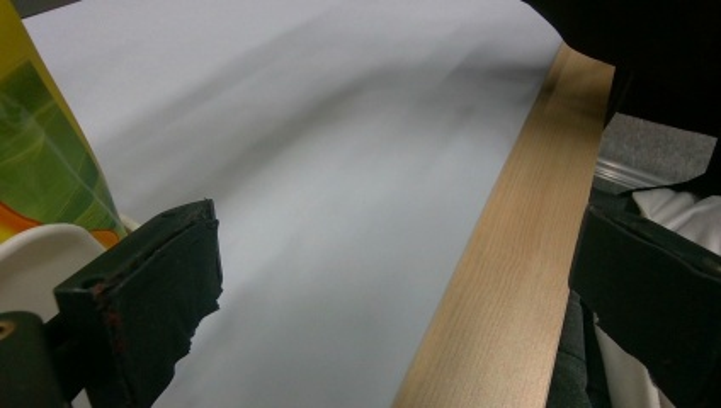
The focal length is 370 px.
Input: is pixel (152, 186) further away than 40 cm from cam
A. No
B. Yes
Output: A
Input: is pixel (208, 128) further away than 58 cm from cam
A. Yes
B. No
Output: B
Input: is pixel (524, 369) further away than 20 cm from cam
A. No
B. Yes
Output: A
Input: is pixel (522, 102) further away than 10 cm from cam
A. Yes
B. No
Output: A
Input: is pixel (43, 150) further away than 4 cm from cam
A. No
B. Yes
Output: B
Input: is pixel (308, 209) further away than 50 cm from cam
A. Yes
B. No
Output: B
